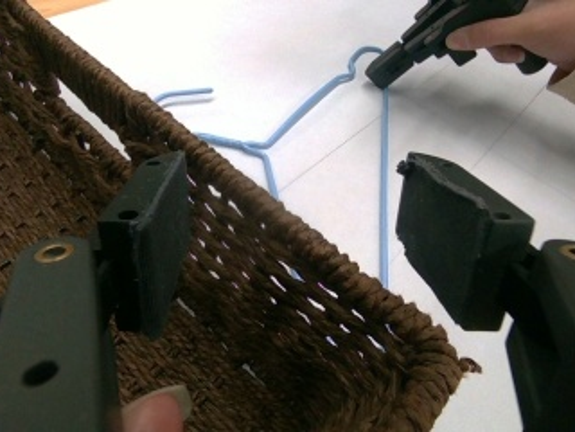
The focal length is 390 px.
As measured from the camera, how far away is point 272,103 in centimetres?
34.7

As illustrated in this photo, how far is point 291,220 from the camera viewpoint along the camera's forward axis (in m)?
0.125

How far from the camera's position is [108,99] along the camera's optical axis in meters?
0.165

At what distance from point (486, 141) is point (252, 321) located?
11.98 inches

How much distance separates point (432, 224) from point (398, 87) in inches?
13.12

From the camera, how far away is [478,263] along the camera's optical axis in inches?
3.28

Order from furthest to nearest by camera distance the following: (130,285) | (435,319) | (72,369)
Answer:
(435,319) > (130,285) > (72,369)

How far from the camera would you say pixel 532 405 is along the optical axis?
0.231ft

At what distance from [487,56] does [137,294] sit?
1.684 feet

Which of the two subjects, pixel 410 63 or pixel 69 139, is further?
pixel 410 63

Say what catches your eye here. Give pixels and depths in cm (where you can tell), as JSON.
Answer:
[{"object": "brown wicker basket", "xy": [320, 261], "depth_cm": 12.0}, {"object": "light-blue wire hanger", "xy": [381, 180]}]

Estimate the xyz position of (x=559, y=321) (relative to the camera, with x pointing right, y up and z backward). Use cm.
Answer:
(4.4, -1.7, -6.4)

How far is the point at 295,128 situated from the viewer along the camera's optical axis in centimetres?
33.1

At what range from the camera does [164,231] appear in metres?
0.088

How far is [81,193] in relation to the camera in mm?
249

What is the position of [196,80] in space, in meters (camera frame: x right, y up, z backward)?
(-0.082, 0.122, -0.347)

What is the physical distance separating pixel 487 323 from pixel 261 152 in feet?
0.780

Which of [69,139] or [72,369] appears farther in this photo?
[69,139]
